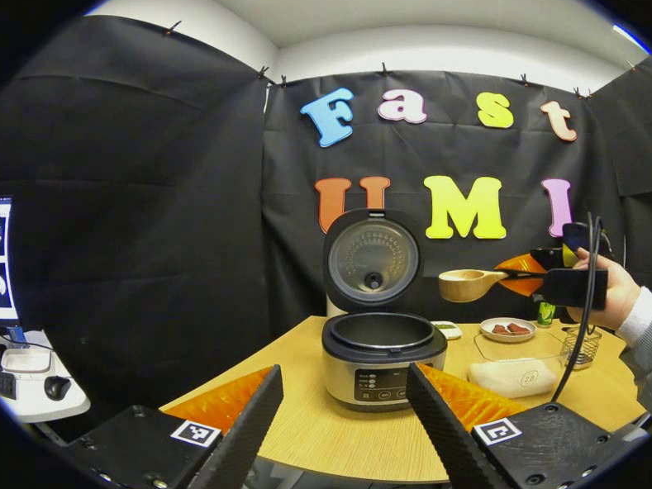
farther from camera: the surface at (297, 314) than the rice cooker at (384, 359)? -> yes
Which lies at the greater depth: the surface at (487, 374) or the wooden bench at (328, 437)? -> the surface at (487, 374)
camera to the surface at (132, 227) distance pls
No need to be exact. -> 70 cm
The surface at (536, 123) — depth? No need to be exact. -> 81 cm
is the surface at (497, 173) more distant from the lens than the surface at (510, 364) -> yes
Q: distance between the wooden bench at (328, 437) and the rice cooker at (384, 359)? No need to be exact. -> 17 cm
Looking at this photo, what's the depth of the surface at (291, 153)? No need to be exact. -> 114 cm
